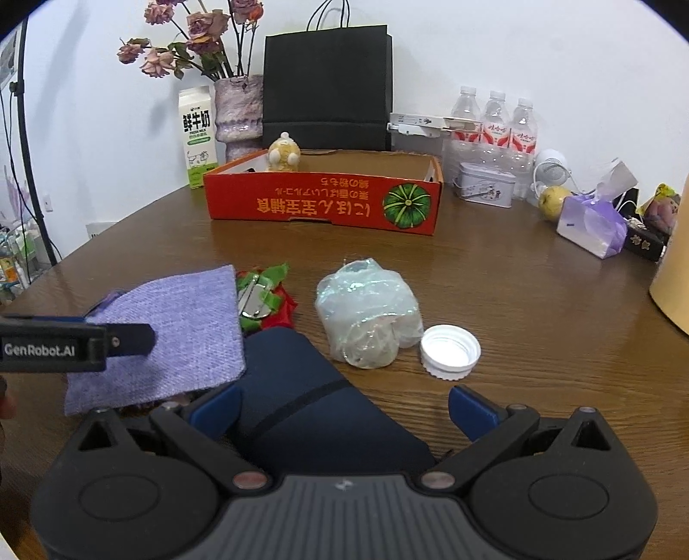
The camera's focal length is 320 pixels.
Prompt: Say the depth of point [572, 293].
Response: 11.5 in

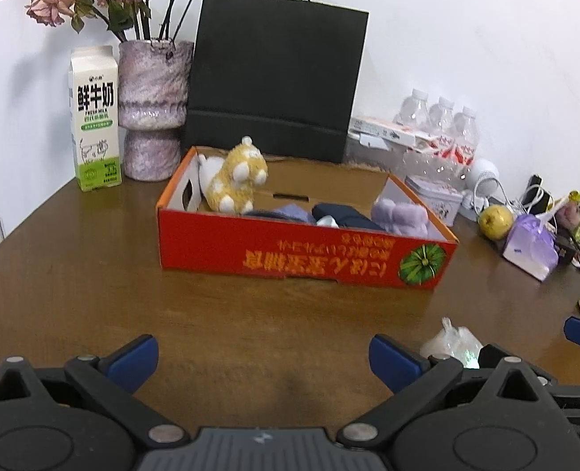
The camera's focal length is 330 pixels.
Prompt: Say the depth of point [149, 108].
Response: 17.7 in

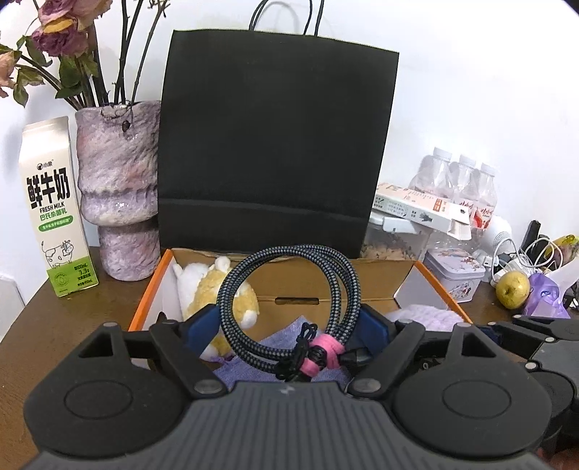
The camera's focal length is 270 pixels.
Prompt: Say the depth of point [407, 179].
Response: 16.7 in

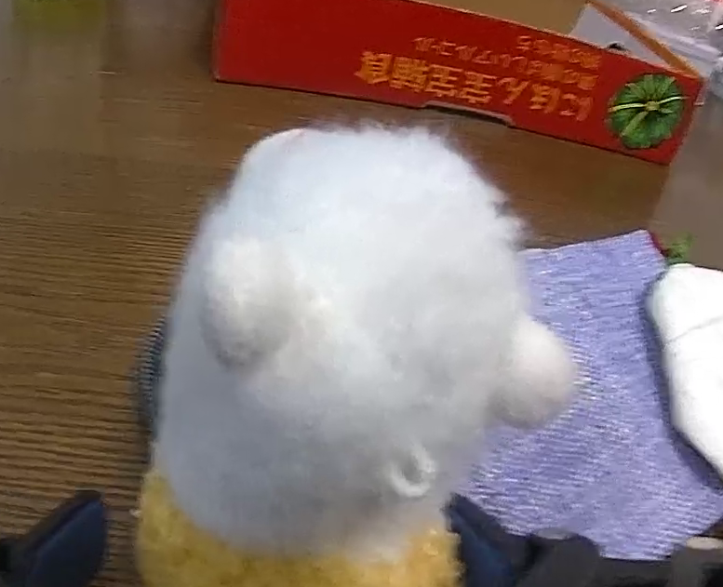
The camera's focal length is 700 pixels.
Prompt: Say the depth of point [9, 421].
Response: 7.2 in

